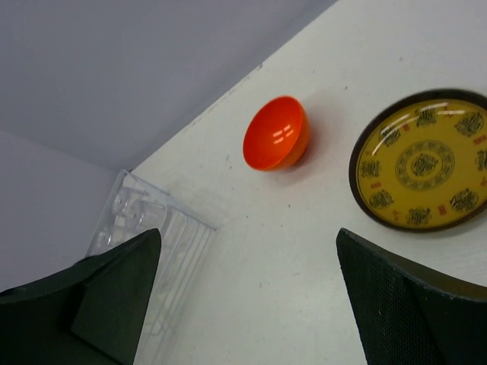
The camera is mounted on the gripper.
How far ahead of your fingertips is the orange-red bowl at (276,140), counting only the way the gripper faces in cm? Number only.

26.0

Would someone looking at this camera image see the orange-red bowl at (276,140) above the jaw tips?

yes

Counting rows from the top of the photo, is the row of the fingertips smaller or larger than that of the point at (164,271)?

smaller

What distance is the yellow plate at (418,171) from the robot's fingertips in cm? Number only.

23.3

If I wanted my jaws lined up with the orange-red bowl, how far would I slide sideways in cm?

4.1 right

